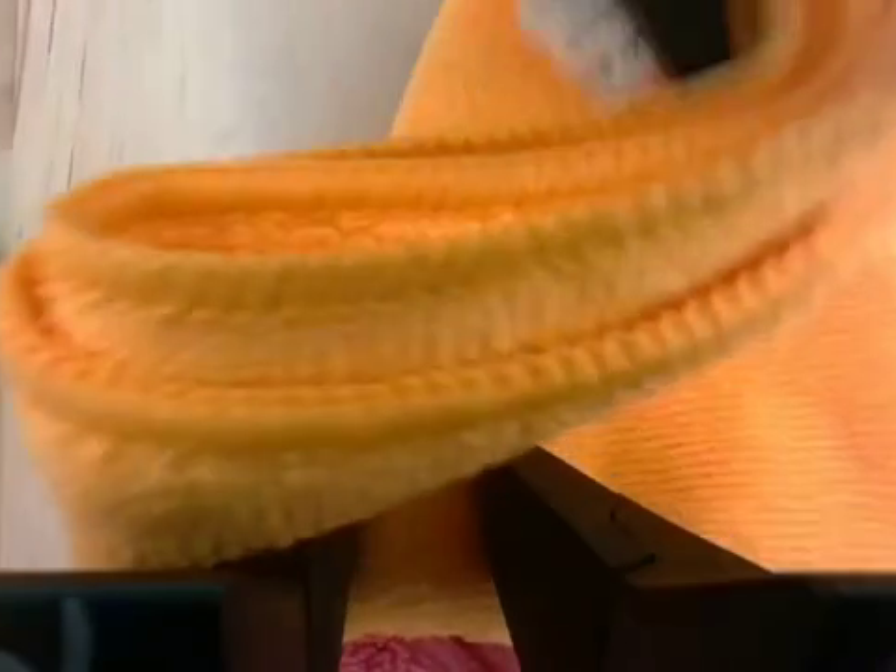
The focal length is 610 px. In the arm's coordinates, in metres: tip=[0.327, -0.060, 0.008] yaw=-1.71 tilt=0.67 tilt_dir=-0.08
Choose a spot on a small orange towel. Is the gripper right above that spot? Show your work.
Small orange towel: at (417, 559)
Where the gripper would land: (424, 449)
Error right in the image ≈ -0.002 m
Error up in the image ≈ -0.020 m
Image right, in the arm's axes = (cos(yaw), sin(yaw)) = (cos(-1.71), sin(-1.71)) = (-0.139, -0.990)
Image up, in the arm's axes = (-sin(yaw), cos(yaw)) = (0.990, -0.139)
Move = error right * image right + error up * image up = -0.002 * (-0.139, -0.990) + (-0.020) * (0.990, -0.139) = (-0.020, 0.005) m
Goal = tip + move = (0.327, -0.060) + (-0.020, 0.005) = (0.307, -0.055) m
Distance to move = sqrt((-0.020)^2 + 0.005^2) = 0.021 m
Lined up (within 0.02 m)? 0.021 >= 0.02, so no
